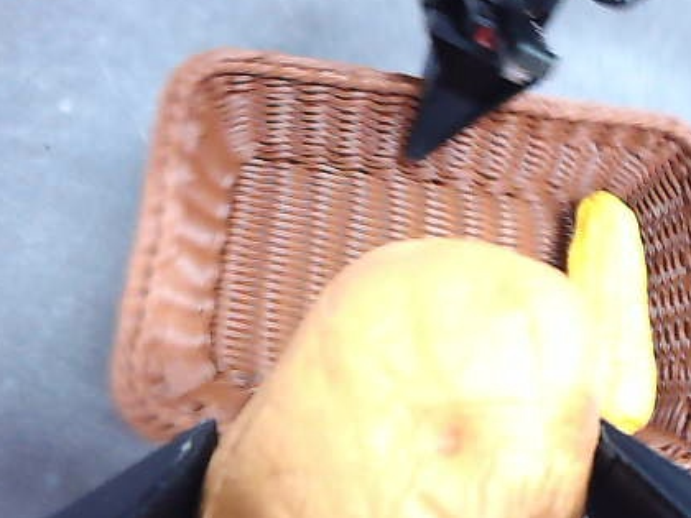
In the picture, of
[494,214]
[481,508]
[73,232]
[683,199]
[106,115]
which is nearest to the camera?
[481,508]

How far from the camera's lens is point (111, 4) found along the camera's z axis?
643 millimetres

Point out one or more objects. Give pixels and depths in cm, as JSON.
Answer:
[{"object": "potato", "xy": [400, 462], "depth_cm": 9.8}]

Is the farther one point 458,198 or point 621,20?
point 621,20

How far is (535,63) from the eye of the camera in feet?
1.193

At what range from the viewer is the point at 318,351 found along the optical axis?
111 millimetres

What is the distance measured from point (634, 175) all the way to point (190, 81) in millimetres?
272

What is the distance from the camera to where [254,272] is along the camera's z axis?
1.525 ft

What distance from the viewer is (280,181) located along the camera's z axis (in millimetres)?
491

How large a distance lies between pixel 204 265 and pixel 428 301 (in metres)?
0.360

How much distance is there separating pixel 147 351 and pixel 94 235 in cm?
14.2

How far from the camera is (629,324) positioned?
1.353 feet

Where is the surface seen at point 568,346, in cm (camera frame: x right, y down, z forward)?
(3.4, 1.3, 11.0)

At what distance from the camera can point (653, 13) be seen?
0.613 meters

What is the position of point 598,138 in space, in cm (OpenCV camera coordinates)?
(15.0, -7.1, 43.8)

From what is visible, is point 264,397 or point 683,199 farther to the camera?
point 683,199

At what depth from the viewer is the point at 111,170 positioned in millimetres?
541
